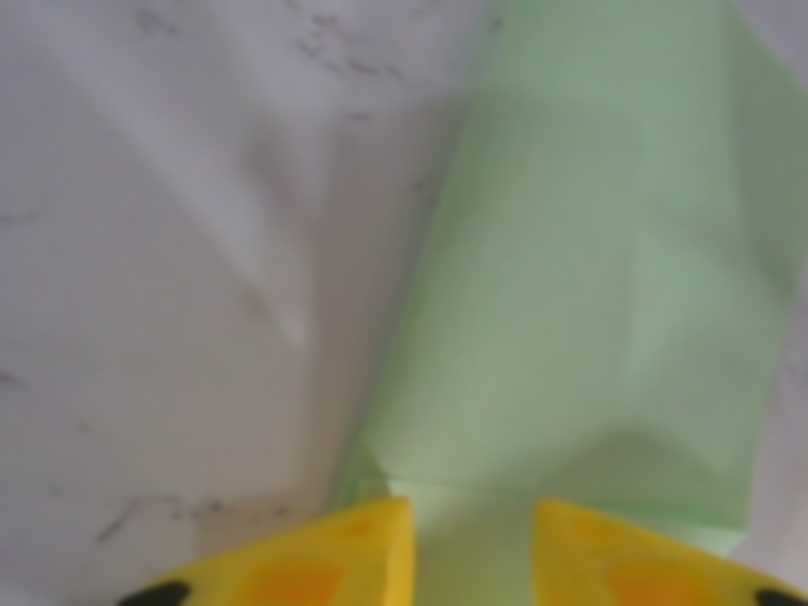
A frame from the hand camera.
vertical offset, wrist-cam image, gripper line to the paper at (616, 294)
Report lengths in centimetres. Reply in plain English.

2.6 centimetres up.

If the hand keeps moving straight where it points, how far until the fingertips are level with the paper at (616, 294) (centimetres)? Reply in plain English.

Around 3.7 centimetres to go.

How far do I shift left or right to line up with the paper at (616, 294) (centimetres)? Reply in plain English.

2.8 centimetres to the right, roughly.

